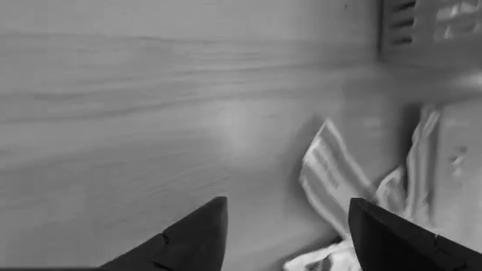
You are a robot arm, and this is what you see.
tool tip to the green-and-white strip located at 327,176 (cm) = 4
